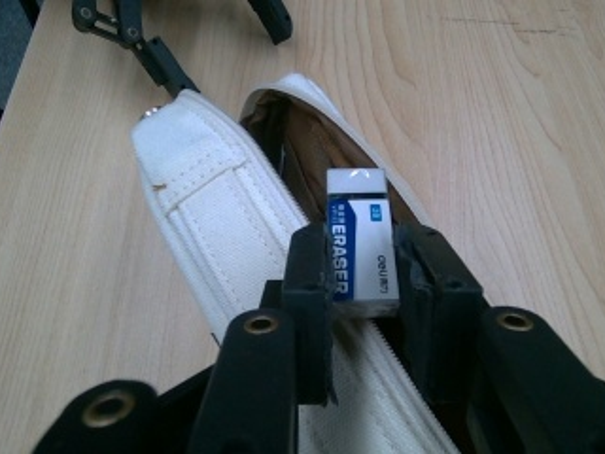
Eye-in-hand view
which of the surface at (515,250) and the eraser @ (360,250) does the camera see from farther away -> The surface at (515,250)
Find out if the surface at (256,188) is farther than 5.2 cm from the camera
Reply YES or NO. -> YES
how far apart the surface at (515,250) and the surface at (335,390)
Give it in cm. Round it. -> 19 cm
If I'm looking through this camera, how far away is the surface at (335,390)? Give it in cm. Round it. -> 9 cm
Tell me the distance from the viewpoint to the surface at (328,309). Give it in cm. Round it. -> 8 cm
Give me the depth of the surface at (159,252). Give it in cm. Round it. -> 23 cm
